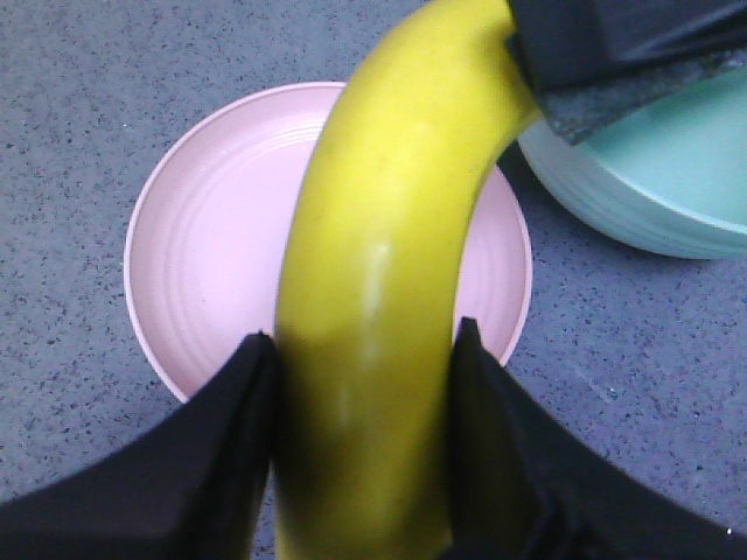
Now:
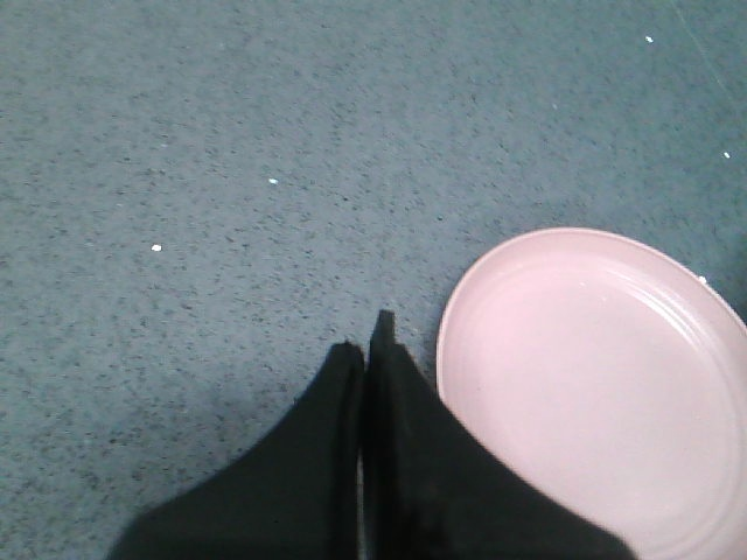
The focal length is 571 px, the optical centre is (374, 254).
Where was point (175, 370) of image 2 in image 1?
out of view
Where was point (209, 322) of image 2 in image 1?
out of view
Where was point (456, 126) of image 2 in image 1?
[131, 18]
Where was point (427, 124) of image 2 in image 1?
[95, 26]
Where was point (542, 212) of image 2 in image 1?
[249, 85]
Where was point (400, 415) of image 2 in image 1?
on the gripper
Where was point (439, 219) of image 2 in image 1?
[130, 131]
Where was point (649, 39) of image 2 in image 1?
out of view
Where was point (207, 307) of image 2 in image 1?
out of view
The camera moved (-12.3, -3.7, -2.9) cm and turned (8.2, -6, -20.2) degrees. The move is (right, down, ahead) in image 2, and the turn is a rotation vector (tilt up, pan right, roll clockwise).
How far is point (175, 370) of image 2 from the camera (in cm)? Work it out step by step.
Match in image 1: out of view, so can't triangulate
Depth ≈ 30.9 cm
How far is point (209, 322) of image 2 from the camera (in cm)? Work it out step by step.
Match in image 1: out of view, so can't triangulate
Depth ≈ 32.5 cm
